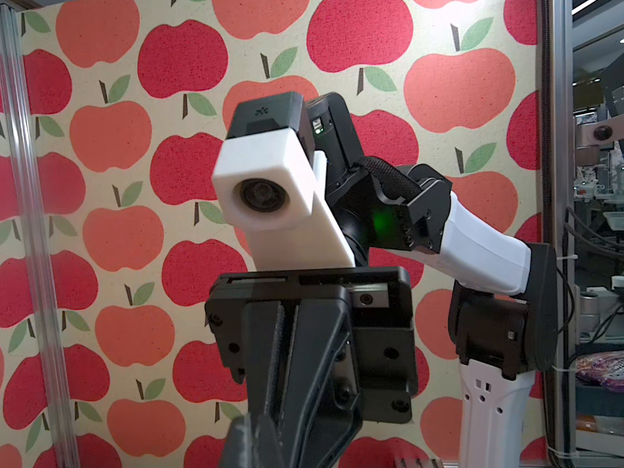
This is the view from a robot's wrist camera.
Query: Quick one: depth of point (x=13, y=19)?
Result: It's roughly 70 centimeters from the lens.
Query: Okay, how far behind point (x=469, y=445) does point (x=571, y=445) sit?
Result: The gap is 33 centimeters.
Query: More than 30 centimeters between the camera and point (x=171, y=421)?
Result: yes
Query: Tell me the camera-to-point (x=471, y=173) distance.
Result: 75 centimeters from the camera.
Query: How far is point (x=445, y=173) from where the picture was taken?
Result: I'd estimate 75 centimeters.
